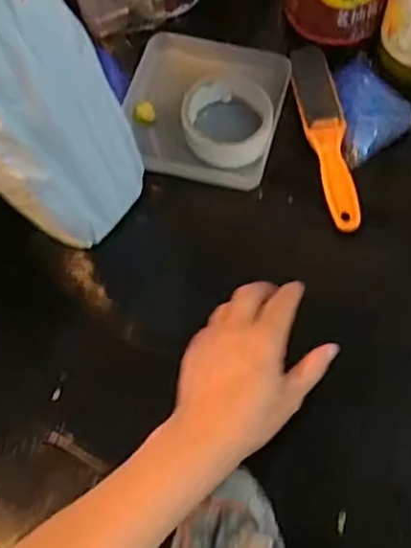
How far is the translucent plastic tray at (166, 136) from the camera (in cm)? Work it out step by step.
Edge pixels: (126, 94), (276, 125)
True size ≈ 15.9 cm
Size in pixels = sqrt((276 - 126)^2 + (125 - 94)^2) = 153 px
Focal length ≈ 620 px
Depth = focal length * true size / size in pixels = 620 * 15.9 / 153 = 64.4 cm
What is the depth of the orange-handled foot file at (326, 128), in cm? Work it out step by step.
Edge pixels: (303, 47), (351, 232)
True size ≈ 19.2 cm
Size in pixels = sqrt((351 - 303)^2 + (232 - 47)^2) = 191 px
Depth = focal length * true size / size in pixels = 620 * 19.2 / 191 = 62.3 cm
